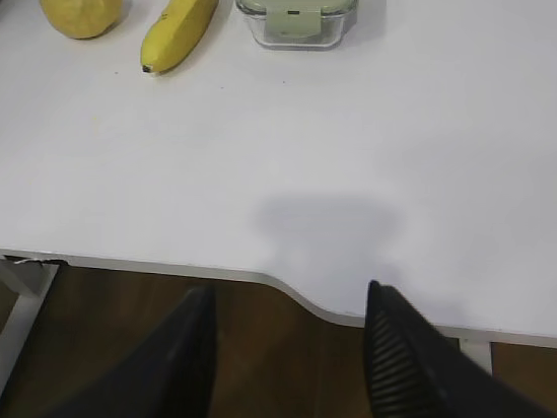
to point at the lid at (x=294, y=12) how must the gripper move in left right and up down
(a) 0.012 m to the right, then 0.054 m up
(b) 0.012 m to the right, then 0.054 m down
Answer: a
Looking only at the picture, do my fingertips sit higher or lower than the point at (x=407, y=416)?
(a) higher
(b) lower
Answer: a
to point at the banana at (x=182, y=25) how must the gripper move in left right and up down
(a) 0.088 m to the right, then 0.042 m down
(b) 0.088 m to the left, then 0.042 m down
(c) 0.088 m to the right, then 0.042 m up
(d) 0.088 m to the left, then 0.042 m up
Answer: d
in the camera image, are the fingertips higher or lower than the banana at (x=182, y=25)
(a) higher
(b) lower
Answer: b
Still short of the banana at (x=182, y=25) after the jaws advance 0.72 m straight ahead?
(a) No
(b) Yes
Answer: a
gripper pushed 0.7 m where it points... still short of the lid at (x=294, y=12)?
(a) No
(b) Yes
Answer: a
